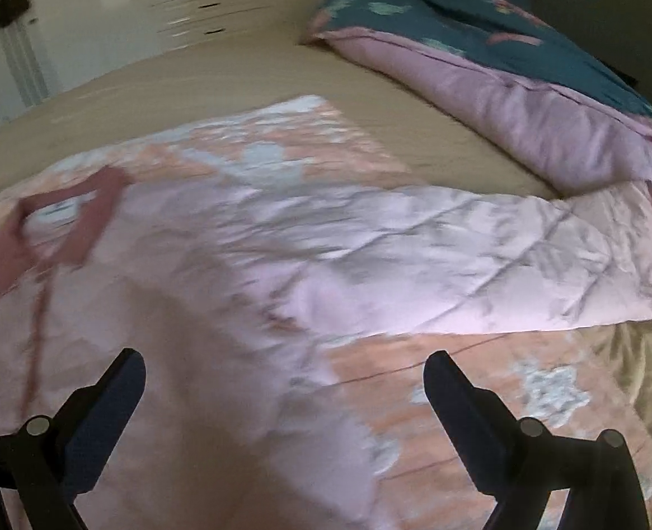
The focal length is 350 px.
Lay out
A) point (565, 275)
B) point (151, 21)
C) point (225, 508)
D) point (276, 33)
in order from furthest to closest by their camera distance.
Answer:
point (151, 21) → point (276, 33) → point (565, 275) → point (225, 508)

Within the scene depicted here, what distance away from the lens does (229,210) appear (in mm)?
320

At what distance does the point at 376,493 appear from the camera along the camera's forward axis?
161mm

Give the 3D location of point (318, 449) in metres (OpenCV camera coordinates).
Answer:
(-0.002, 0.102, 0.171)

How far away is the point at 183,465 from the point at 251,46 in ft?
4.066

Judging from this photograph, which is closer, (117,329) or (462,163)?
(117,329)

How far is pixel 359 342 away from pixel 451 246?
107 millimetres

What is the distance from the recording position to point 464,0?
612 millimetres

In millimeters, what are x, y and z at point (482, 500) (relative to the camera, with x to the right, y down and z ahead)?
(104, 147, 162)

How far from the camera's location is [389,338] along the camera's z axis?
0.252 metres

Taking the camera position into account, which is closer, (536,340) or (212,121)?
(536,340)

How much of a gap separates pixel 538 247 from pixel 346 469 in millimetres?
251

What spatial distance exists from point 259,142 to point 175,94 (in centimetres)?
41.4

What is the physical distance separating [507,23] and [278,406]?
0.798 metres

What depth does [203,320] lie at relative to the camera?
9.07 inches

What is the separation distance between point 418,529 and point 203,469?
0.135 meters

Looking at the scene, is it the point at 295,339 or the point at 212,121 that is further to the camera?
the point at 212,121

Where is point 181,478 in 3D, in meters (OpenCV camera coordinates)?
(-0.082, 0.128, 0.161)

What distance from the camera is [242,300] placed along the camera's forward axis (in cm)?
23.8

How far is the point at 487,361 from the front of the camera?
229 mm

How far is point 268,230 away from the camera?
0.285 meters

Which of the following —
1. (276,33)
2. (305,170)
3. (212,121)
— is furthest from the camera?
(276,33)

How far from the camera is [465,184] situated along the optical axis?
395mm
